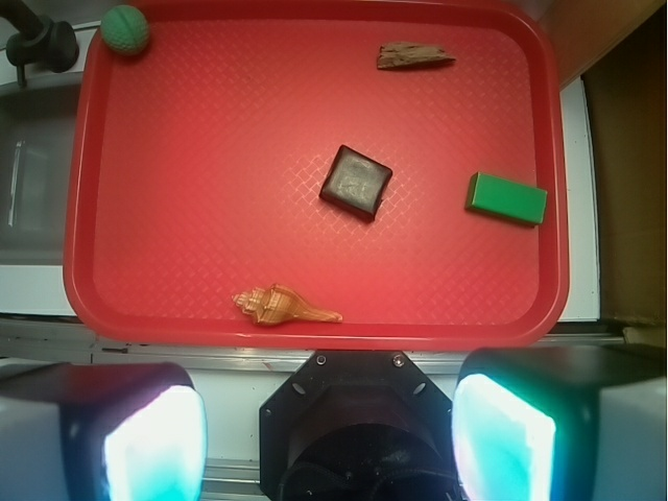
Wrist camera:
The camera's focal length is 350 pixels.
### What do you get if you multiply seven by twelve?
Seven times twelve is eighty-four.

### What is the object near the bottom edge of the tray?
It's an orange-brown spiral seashell with a long pointed end.

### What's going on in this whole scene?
A camera looks down on a red plastic tray with a handful of small items spread out across it. The tray rests on a pale surface, with a grey basin-like area to the left and a brown panel to the right. Dark gripper parts with brightly glowing pads reach in from the bottom.

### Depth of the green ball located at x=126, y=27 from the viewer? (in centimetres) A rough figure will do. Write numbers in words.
Twenty-eight centimetres.

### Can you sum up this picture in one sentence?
A red tray seen from above holds a few small objects, including a shell, a piece of wood, a dark square item, a green block and a green ball, with a gripper at the bottom edge.

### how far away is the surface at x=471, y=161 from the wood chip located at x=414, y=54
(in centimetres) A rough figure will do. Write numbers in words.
Ten centimetres.

